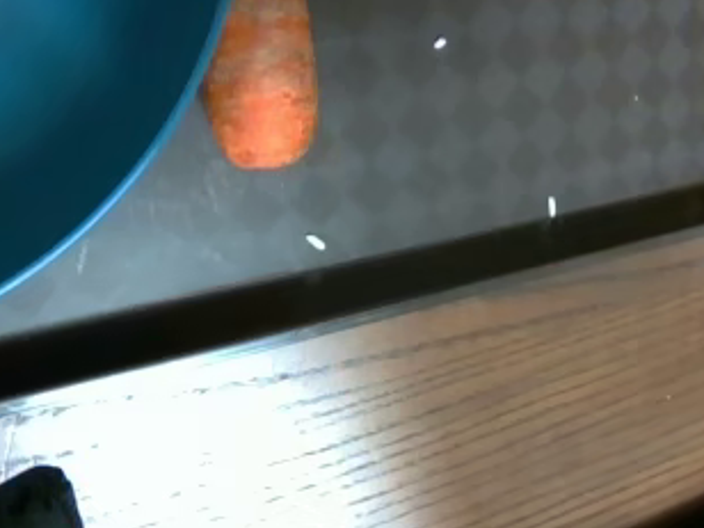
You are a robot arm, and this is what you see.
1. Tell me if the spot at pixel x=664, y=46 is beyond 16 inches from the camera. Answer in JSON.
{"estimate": false}
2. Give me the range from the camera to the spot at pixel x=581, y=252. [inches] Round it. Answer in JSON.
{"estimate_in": 10}
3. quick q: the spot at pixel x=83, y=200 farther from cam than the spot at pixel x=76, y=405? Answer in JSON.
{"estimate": false}
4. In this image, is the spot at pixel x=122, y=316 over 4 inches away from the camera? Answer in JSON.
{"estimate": true}
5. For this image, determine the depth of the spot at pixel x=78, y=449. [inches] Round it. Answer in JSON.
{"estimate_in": 9}
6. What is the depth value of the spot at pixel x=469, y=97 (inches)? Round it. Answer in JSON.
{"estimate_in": 9}
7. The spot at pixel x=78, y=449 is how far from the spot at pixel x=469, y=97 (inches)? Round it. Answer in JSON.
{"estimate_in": 6}
